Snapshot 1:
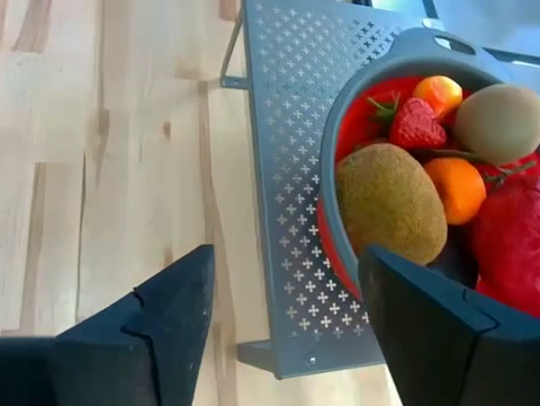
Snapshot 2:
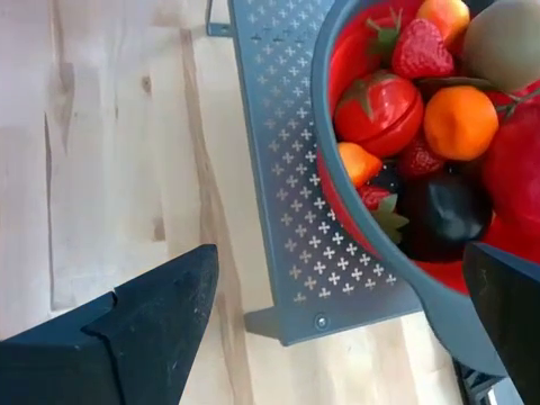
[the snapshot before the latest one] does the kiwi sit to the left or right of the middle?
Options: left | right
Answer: right
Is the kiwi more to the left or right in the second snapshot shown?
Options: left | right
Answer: right
